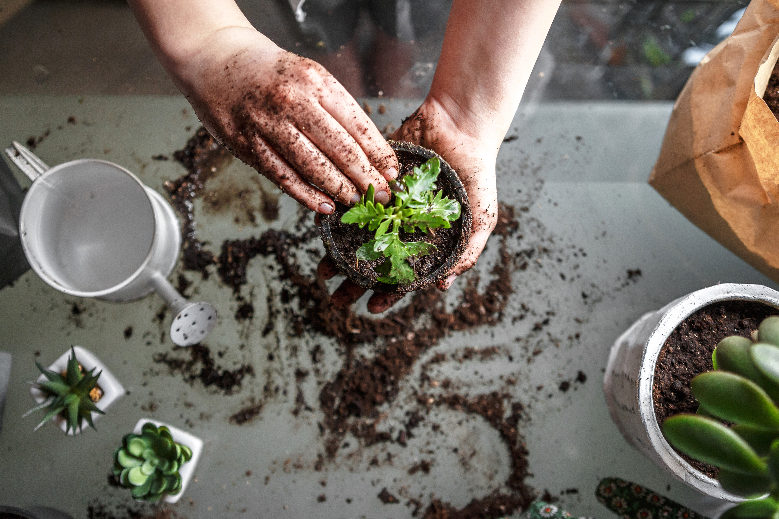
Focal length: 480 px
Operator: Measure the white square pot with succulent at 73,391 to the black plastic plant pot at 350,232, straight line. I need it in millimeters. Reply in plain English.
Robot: About 261 mm, straight-line.
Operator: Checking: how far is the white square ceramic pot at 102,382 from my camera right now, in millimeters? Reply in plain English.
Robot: The camera is 415 mm from the white square ceramic pot at 102,382.
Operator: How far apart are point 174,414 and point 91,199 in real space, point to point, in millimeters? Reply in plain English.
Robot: My estimate is 205 mm.
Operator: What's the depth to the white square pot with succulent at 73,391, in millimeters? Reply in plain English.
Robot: Its depth is about 382 mm.
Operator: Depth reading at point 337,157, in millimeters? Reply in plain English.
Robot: Roughly 300 mm.
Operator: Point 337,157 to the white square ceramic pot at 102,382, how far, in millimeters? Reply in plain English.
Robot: Somewhere around 295 mm.
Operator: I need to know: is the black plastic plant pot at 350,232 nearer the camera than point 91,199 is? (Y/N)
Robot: Y
